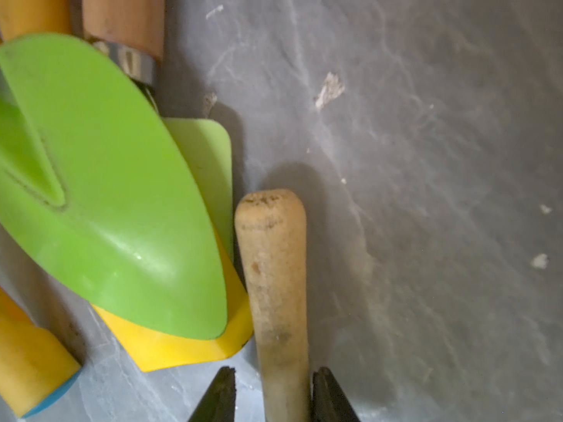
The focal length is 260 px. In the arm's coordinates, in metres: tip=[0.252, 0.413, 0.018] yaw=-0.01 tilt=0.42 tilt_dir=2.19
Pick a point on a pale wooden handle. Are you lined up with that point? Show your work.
Pale wooden handle: at (118, 21)
Going straight down, the gripper lands at: (269, 381)
Offset right in the picture ~ -0.041 m
Offset up in the picture ~ 0.110 m
Picture right, in the arm's axes = (cos(yaw), sin(yaw)) = (cos(-0.01), sin(-0.01)) = (1.000, -0.010)
Picture up, in the arm's axes = (-sin(yaw), cos(yaw)) = (0.010, 1.000)
Move = offset right * picture right + offset up * picture up = -0.041 * (1.000, -0.010) + 0.110 * (0.010, 1.000) = (-0.040, 0.110) m
Target = tip + move = (0.252, 0.413) + (-0.040, 0.110) = (0.212, 0.523) m
Distance to move = sqrt((-0.040)**2 + 0.110**2) = 0.117 m
Lined up (within 0.02 m)? 0.117 >= 0.02, so no
